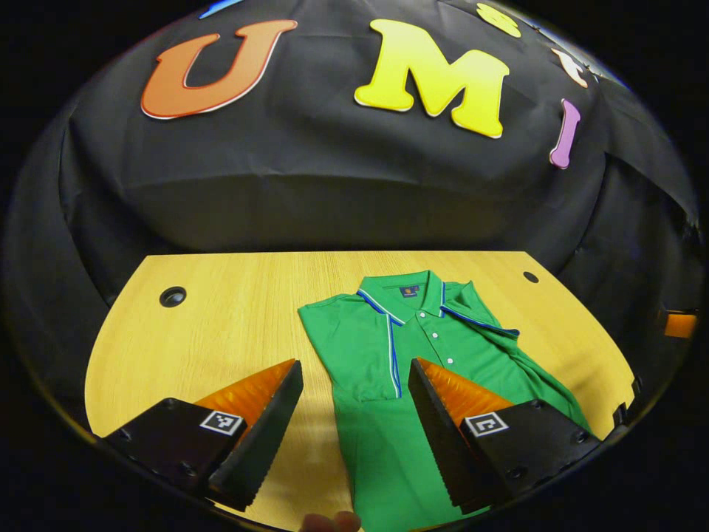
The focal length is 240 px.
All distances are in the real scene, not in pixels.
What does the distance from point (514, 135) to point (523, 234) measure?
0.348m

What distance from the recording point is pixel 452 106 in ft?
1.074

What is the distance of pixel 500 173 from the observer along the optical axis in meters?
0.436

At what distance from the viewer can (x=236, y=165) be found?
340 millimetres

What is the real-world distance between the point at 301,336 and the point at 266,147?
1.133 ft

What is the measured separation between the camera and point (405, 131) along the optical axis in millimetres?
355

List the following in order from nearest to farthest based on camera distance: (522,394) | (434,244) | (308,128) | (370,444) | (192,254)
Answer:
(370,444)
(522,394)
(308,128)
(192,254)
(434,244)

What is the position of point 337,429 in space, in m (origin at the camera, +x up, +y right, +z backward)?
(-0.191, -0.020, -0.189)

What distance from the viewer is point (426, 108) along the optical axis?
32.8 centimetres

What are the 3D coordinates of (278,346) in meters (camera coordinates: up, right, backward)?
(-0.119, -0.099, -0.280)

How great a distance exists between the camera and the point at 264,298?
35.1cm

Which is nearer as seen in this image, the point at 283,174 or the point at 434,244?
the point at 283,174

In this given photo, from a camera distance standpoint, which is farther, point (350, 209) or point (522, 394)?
point (350, 209)

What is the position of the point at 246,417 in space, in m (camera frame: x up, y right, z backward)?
(-0.071, -0.046, -0.071)

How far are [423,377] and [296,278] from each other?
327 millimetres

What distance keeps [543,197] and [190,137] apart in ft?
2.837

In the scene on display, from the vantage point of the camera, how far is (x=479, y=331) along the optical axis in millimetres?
326

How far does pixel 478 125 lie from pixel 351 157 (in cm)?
28.4

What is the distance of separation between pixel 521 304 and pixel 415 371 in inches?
16.48

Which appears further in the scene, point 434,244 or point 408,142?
point 434,244

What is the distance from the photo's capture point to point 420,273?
448mm

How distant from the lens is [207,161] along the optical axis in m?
0.318

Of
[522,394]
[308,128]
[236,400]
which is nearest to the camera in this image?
[236,400]
